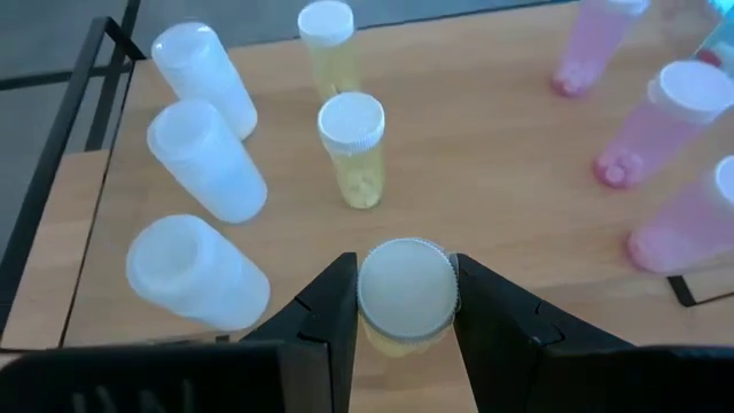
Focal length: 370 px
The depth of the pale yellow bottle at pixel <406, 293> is 9.7 cm.
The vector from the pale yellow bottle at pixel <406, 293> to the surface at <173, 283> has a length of 7.8 cm.
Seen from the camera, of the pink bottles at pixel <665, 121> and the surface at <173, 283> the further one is the pink bottles at pixel <665, 121>.
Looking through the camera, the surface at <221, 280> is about 13.5 cm away.
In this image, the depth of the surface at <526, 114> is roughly 22.0 cm.
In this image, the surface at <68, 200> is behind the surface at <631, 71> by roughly 16.0 cm.
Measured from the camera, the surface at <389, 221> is 19.4 cm away.
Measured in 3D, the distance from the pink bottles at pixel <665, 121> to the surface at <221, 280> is 18.7 cm.
